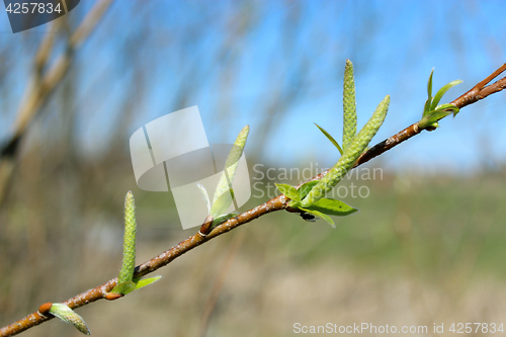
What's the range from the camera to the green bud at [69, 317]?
~11.7 cm.
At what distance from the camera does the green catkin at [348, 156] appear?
~10.5 cm.
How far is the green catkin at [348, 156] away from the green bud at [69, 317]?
~8.6 cm.
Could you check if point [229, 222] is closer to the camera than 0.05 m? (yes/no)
No.
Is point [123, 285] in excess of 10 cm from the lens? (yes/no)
Yes.
